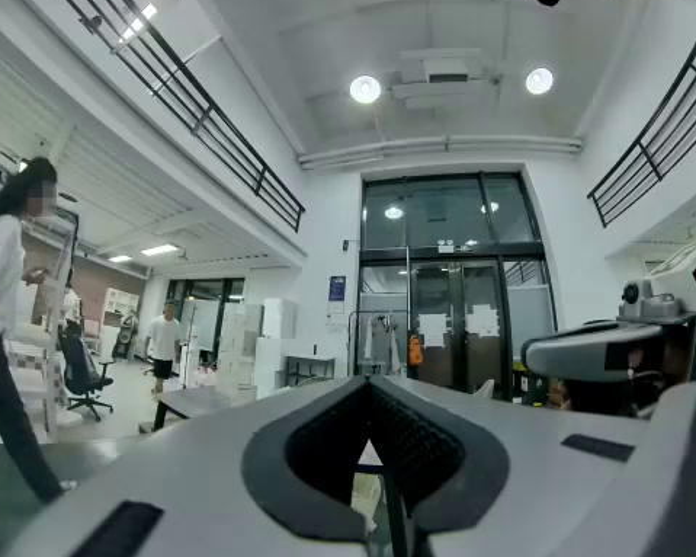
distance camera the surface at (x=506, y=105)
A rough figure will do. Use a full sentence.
The surface at (x=506, y=105) lies at roughly 3.1 meters from the camera.
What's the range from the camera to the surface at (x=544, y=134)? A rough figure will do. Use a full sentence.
The surface at (x=544, y=134) has a depth from the camera of 3.2 meters.
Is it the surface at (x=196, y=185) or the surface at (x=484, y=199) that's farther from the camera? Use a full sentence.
Ranking the surface at (x=196, y=185) and the surface at (x=484, y=199) by depth, the farther comes out as the surface at (x=484, y=199).
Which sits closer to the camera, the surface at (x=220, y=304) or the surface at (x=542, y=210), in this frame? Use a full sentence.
Of the surface at (x=220, y=304) and the surface at (x=542, y=210), the shallower in depth is the surface at (x=542, y=210).
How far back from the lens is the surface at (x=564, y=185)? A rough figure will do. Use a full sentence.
The scene depth at the surface at (x=564, y=185) is 3.0 meters.
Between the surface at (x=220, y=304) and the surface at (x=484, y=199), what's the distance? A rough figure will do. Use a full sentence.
As the crow flies, the surface at (x=220, y=304) to the surface at (x=484, y=199) is 6.3 meters.
